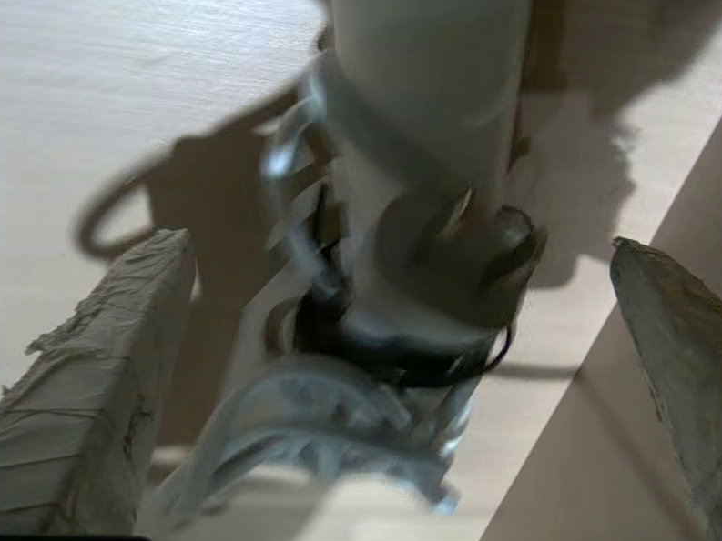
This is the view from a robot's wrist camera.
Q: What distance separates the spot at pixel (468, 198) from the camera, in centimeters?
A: 11.9 centimeters
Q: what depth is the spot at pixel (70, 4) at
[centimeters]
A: 14.2 centimeters
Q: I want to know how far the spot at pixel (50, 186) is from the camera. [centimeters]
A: 16.4 centimeters
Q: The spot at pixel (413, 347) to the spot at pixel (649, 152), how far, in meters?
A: 0.113 meters
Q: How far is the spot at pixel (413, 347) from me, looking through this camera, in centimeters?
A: 13.3 centimeters
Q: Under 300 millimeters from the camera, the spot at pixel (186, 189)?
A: yes
